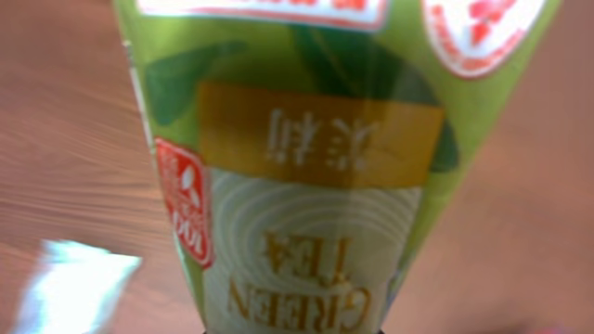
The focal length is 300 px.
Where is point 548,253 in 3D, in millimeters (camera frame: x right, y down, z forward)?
(372, 129, 435)

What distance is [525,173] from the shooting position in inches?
18.71

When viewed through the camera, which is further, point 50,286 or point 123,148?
point 123,148

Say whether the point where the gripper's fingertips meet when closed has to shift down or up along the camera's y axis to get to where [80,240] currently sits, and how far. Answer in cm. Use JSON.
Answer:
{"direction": "down", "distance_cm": 5.4}

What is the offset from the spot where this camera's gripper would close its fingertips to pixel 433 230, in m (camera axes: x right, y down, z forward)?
(0.196, 0.057, 0.327)

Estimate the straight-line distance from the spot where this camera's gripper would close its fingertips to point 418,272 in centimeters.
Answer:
36.2

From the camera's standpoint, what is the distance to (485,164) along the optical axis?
46.9cm

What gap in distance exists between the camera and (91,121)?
1.314 ft

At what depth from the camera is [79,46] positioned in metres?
0.433

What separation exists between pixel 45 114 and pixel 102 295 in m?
0.248

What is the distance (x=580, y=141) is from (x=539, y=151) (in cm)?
5.1

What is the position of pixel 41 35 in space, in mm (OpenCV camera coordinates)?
(-364, -187, 430)

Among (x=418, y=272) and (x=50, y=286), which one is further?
(x=418, y=272)

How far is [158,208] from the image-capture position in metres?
0.377

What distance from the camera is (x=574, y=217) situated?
0.462m

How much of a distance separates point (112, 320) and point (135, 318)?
0.023 m

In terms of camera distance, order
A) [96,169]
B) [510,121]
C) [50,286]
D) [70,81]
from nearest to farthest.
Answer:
[50,286], [96,169], [70,81], [510,121]

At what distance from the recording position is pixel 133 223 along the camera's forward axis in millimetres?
367

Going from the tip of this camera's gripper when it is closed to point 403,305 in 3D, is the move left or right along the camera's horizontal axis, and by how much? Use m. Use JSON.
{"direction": "right", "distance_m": 0.139}

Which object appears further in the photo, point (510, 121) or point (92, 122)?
point (510, 121)

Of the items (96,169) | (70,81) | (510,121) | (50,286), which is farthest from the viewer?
(510,121)

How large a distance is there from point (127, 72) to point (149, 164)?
0.482 feet

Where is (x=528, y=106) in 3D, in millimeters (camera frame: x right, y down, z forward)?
(333, -84, 423)

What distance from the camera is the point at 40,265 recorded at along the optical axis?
1.109ft

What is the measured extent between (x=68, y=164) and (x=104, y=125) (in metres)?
0.065

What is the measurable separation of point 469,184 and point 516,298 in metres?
0.165

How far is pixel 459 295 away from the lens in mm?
397
